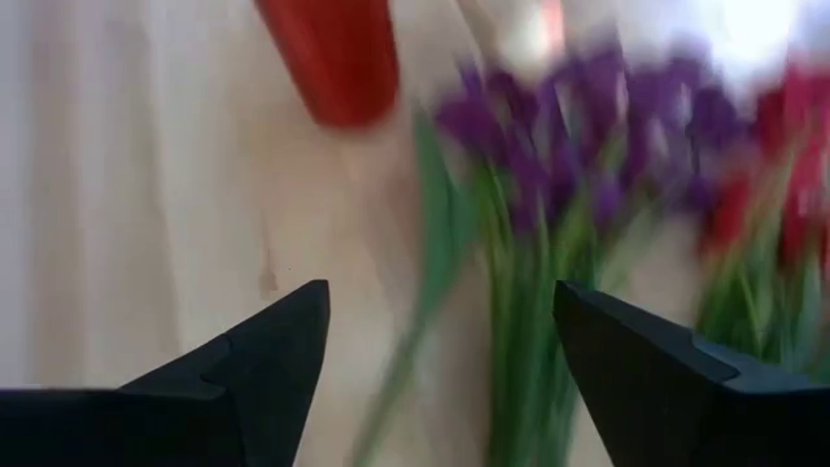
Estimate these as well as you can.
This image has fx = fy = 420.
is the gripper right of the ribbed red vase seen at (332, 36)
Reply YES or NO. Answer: YES
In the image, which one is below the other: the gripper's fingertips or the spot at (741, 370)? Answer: In the image, the spot at (741, 370) is below the gripper's fingertips.
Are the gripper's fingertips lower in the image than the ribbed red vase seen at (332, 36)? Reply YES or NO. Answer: YES.
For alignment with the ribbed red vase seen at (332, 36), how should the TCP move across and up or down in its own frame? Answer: It's 1.6 in to the left and 2.7 in up in the gripper's frame.
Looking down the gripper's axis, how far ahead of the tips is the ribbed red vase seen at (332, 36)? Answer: 3.2 in ahead.
